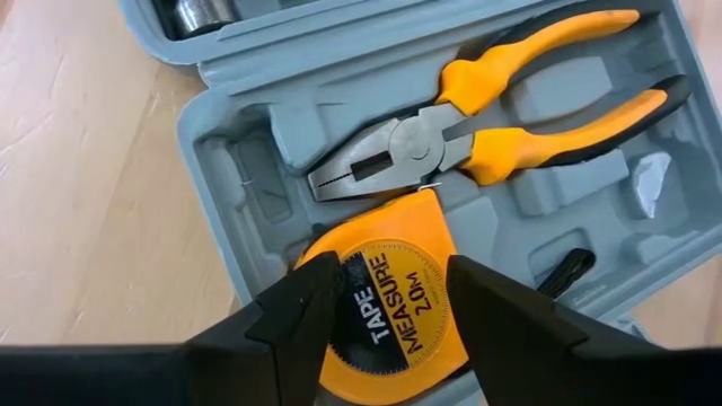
Determine the left-right offset of the orange tape measure near column 388, row 299 from the fingertips. Use metres. Reply in plain English.
Roughly 0.003 m left for the orange tape measure near column 388, row 299.
